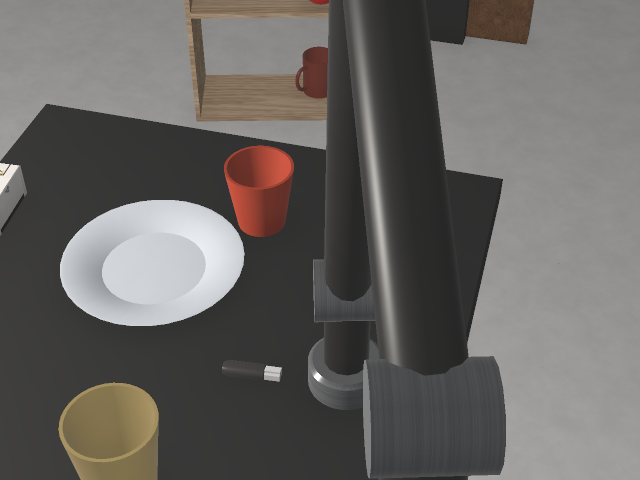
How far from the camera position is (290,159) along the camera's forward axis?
3.597 ft

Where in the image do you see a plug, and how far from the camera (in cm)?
(251, 370), 96.6 cm

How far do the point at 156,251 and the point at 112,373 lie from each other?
165 mm

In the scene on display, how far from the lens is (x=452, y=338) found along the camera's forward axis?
462 millimetres

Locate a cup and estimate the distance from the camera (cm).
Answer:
[263,202], 107.6 cm

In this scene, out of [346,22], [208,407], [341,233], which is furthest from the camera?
[208,407]

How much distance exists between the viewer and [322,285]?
2.826 feet

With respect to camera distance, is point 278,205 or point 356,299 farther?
point 278,205

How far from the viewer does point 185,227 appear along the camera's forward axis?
1119 millimetres

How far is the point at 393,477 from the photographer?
1.508 ft

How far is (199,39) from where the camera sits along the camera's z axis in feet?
8.712

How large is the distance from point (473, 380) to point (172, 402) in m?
0.548

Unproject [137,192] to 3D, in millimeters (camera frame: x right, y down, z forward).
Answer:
(-206, -54, 1175)

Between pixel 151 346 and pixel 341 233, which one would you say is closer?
pixel 341 233

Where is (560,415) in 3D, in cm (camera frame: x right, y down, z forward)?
(45.6, 33.3, 197.5)

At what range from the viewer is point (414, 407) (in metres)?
0.446

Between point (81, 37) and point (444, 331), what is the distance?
268.8 centimetres

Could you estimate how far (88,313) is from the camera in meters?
1.015

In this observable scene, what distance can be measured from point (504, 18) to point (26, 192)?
200.1cm
